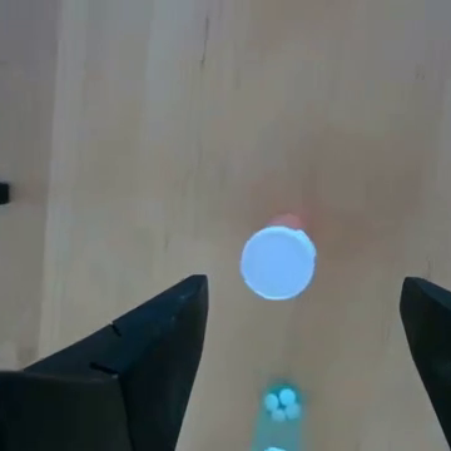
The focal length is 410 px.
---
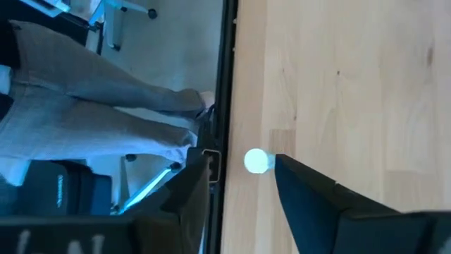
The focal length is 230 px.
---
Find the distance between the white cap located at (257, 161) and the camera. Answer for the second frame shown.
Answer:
250 millimeters
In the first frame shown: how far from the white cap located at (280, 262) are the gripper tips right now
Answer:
35 millimeters
